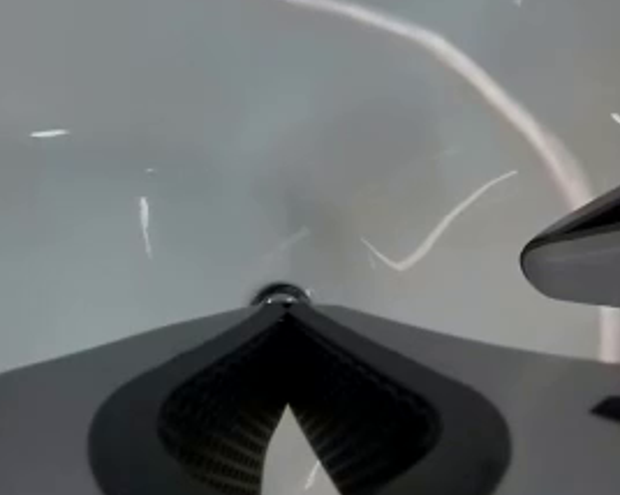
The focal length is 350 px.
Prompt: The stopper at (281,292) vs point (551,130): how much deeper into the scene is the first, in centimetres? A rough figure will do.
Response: 11 centimeters

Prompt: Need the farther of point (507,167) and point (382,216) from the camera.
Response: Point (382,216)

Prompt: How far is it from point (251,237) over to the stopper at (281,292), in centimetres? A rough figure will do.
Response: 6 centimeters

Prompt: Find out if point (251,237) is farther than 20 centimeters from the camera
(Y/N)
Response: Y

